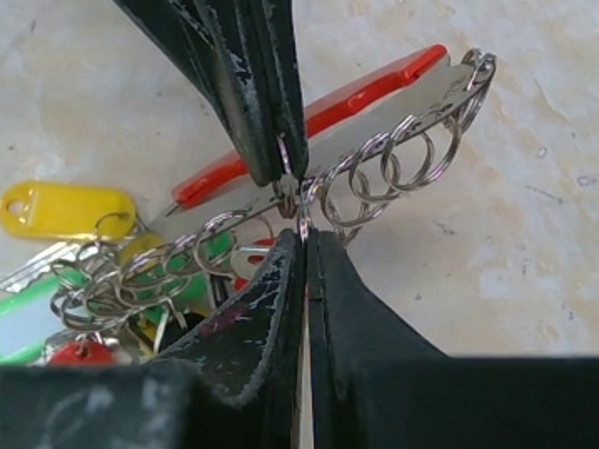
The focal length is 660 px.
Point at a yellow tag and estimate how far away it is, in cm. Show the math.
Location: (52, 211)
Endpoints: (64, 239), (69, 184)
Apparent size = √((69 − 64)² + (239 − 184)²) = 55 px
Real size ≈ 2.0 cm
Distance = focal length × real size / apparent size = 660 × 2.0 / 55 = 24.0 cm
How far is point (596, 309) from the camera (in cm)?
28.0
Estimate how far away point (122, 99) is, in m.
0.268
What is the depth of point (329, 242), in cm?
13.5
